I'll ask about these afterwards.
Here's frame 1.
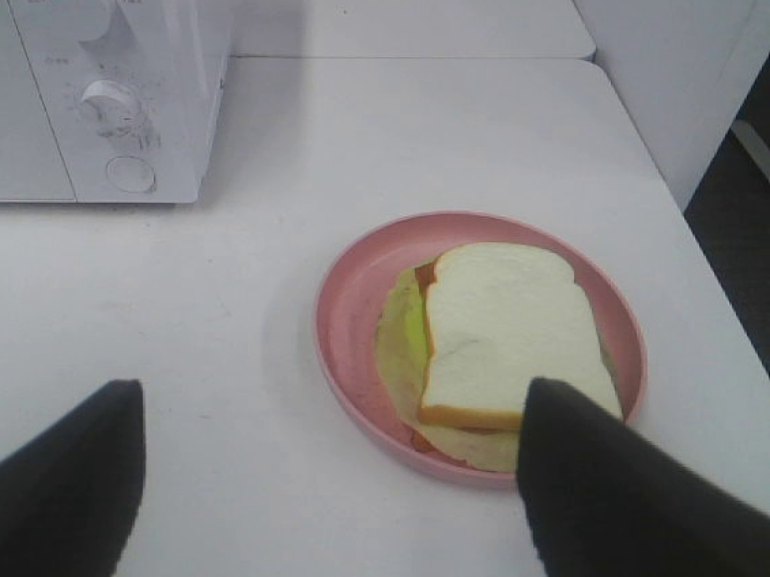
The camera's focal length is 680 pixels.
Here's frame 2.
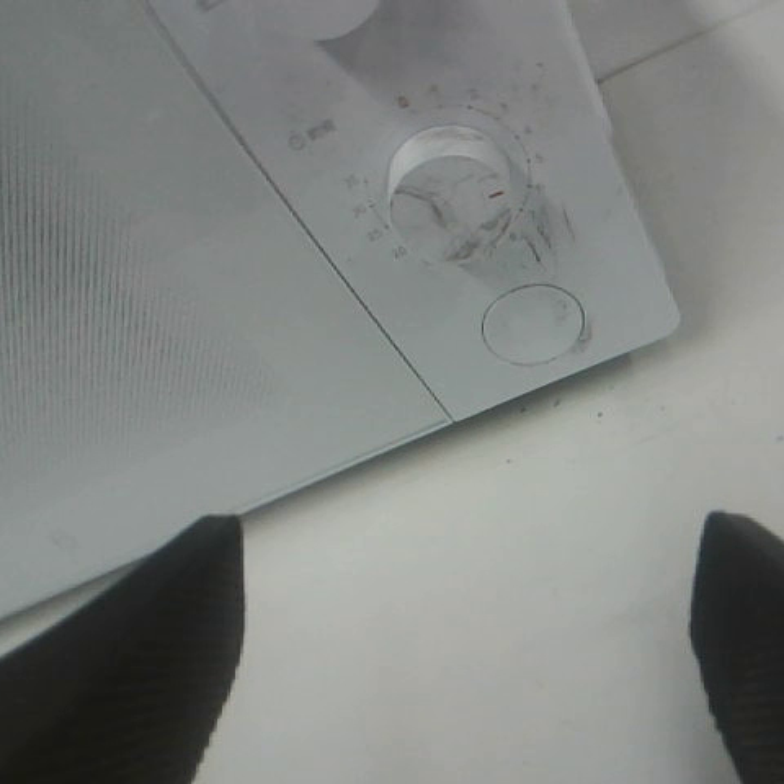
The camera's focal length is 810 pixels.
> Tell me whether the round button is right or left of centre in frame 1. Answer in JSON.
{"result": "left"}
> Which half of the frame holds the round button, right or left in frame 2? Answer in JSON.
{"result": "right"}
